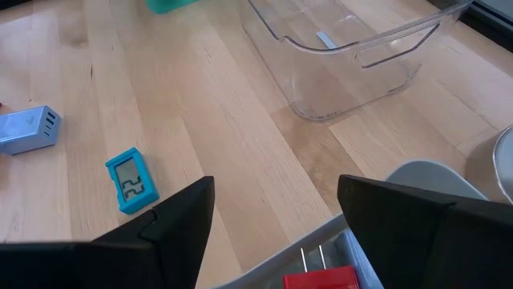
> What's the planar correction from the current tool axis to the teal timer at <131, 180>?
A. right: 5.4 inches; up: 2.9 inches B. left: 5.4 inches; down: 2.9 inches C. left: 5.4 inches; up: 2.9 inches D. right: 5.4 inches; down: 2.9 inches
B
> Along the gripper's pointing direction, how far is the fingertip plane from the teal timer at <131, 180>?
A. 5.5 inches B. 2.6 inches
A
